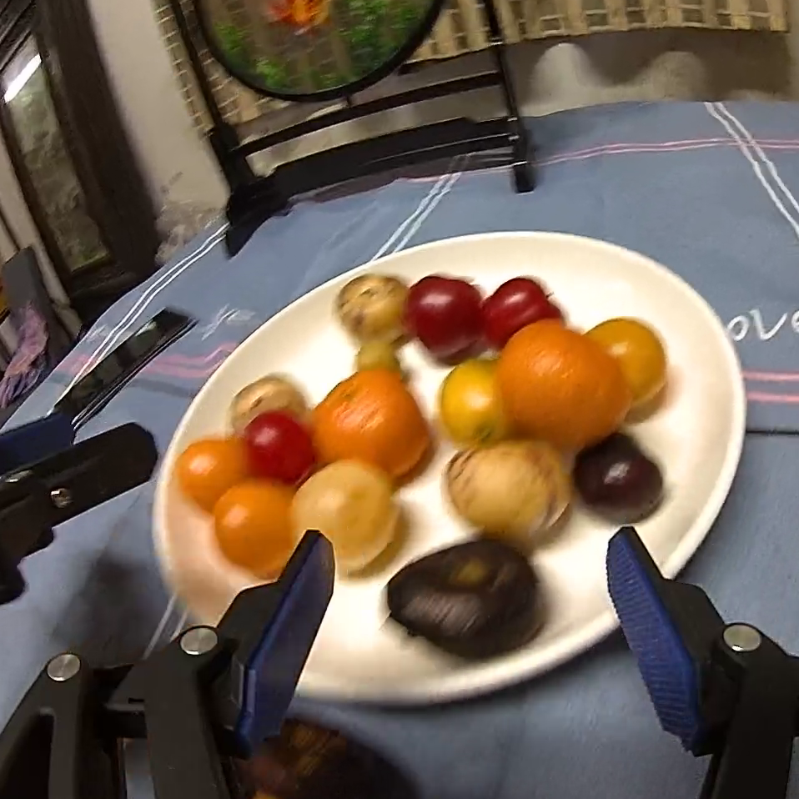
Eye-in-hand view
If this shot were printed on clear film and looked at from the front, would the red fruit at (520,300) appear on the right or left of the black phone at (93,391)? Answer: Right
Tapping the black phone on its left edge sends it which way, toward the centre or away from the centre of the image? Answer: Toward the centre
